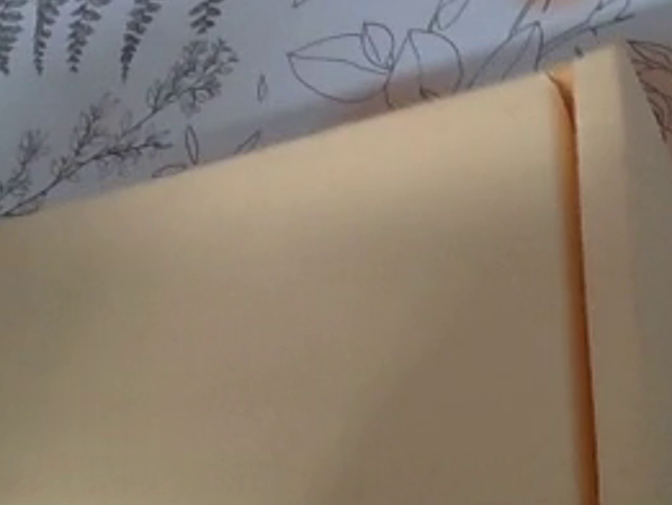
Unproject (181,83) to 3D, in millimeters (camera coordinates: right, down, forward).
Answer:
(-33, -36, 219)

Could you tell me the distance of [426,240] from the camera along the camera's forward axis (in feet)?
0.403

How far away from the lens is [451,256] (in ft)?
0.395

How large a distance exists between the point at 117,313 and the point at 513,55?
3.24 inches

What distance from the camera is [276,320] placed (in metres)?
0.131

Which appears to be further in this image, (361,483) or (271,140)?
(271,140)

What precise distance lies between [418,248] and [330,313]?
0.046 feet

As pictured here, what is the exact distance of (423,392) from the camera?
11.6 cm

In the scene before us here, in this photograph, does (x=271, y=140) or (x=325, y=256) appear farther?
(x=271, y=140)

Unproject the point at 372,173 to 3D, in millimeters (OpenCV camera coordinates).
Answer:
(5, -10, 131)

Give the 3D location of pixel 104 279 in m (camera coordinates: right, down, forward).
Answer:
(-0.035, 0.004, 0.150)

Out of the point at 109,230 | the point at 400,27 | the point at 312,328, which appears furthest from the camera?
the point at 400,27

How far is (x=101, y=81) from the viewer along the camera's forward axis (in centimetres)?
23.4

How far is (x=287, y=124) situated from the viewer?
0.654 ft

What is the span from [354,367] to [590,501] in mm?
33

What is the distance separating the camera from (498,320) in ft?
0.375

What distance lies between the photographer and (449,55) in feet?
0.605

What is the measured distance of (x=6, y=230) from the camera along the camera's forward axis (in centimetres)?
16.7

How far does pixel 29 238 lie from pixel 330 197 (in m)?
0.058

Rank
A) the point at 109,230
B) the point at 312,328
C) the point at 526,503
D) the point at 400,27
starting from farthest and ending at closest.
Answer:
the point at 400,27, the point at 109,230, the point at 312,328, the point at 526,503

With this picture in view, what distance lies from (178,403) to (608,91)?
6.8cm

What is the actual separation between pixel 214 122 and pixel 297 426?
101mm
